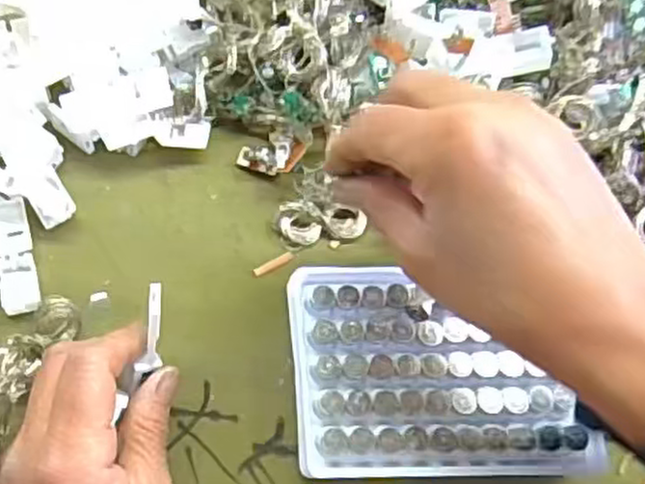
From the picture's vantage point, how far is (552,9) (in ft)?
1.37

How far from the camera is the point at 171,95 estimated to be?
362 mm

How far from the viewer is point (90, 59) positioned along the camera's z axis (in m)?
0.35

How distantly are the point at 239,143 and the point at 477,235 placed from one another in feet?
0.56

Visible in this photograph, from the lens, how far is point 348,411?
321 mm

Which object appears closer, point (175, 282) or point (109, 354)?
point (109, 354)

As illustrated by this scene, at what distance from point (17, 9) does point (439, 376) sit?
26.5 cm

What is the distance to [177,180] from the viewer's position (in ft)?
1.21

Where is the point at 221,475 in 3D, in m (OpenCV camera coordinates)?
(-0.045, 0.104, 0.317)

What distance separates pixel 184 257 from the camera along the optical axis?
1.151 ft

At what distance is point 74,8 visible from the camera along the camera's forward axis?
1.172 ft

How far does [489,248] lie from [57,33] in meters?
0.23

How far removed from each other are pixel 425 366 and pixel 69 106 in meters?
0.21

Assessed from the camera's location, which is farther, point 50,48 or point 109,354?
point 50,48

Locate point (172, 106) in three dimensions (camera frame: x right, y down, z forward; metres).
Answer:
(-0.077, -0.068, 0.364)

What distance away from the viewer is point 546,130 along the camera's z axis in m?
0.26

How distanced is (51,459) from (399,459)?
0.499ft

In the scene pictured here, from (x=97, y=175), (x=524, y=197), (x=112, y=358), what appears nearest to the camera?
(x=524, y=197)

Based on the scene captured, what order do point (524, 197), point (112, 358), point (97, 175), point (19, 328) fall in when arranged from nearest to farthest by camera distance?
point (524, 197), point (112, 358), point (19, 328), point (97, 175)

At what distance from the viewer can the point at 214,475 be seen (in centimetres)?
31.6

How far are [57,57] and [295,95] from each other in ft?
0.39

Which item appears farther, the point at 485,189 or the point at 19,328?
the point at 19,328

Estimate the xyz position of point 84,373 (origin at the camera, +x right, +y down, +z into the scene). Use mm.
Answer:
(-88, 49, 257)
